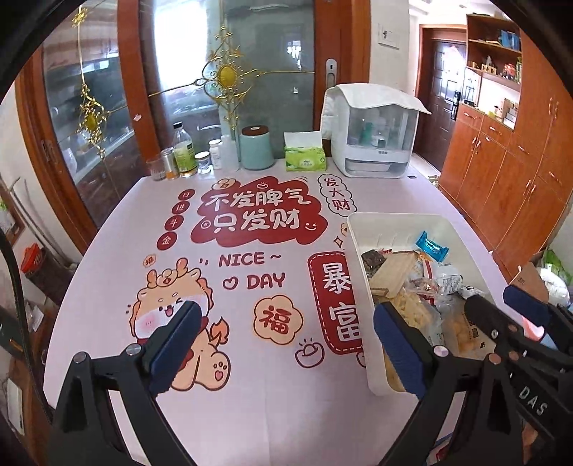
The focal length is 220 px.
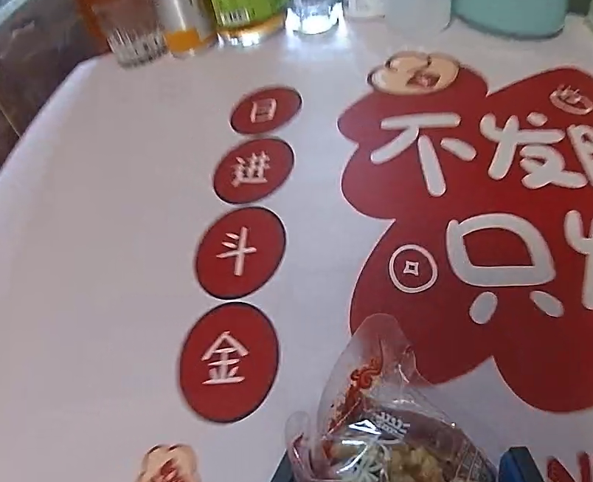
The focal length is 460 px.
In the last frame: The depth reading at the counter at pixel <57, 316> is 265 mm.
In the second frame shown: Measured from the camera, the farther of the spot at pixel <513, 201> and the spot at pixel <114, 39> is the spot at pixel <114, 39>.
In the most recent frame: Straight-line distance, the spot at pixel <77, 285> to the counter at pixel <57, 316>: 24 mm.
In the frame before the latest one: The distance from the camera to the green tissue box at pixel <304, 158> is 655 mm.
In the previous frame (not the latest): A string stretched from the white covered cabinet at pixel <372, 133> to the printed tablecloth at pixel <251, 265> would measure 510 mm.
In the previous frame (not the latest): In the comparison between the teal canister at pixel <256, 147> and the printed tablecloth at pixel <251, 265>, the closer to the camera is the printed tablecloth.
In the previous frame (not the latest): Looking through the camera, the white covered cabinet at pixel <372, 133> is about 558 mm away.
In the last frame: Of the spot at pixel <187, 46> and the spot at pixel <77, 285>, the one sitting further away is the spot at pixel <187, 46>.
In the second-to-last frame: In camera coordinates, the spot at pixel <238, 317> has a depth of 344 mm.
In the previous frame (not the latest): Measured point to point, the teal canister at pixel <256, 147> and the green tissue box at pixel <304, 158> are 156 mm apart.
